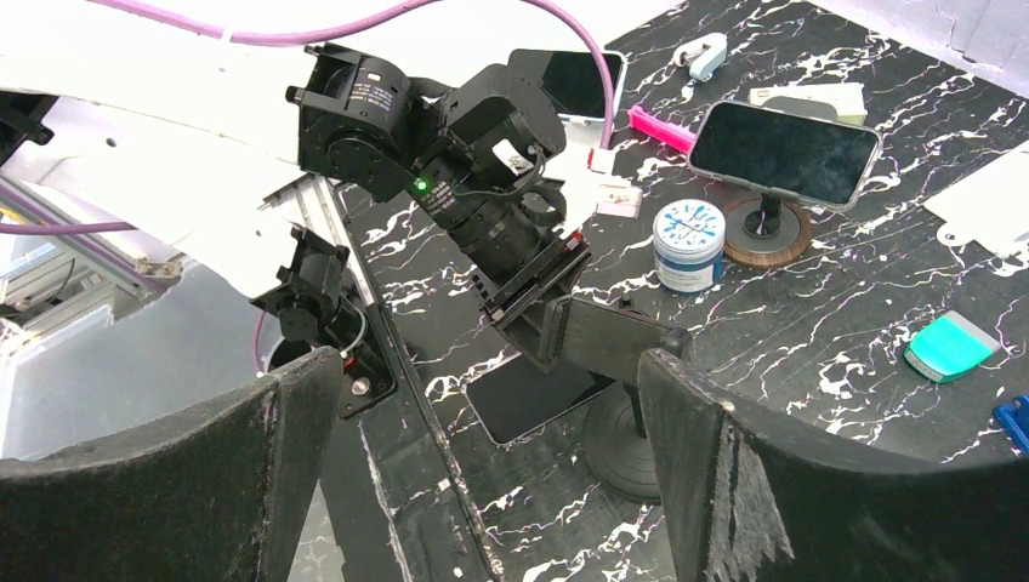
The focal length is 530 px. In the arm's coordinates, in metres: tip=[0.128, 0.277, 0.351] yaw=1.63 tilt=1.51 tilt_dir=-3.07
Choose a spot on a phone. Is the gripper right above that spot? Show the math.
Phone: pixel (799, 158)
Where the gripper would land: (619, 562)
Offset right in the picture ≈ 0.209 m
Offset up in the picture ≈ 0.292 m
Picture right, in the arm's axes = (cos(yaw), sin(yaw)) = (cos(1.63), sin(1.63)) = (-0.059, 0.998)
Picture up, in the arm's axes = (-sin(yaw), cos(yaw)) = (-0.998, -0.059)
Move = offset right × picture right + offset up × picture up = 0.209 × (-0.059, 0.998) + 0.292 × (-0.998, -0.059) = (-0.304, 0.191) m
Goal = tip + move = (0.128, 0.277) + (-0.304, 0.191) = (-0.176, 0.468) m
Length of the move = √((-0.304)² + 0.191²) = 0.359 m
Lined up (within 0.02 m)? 0.359 ≥ 0.02, so no
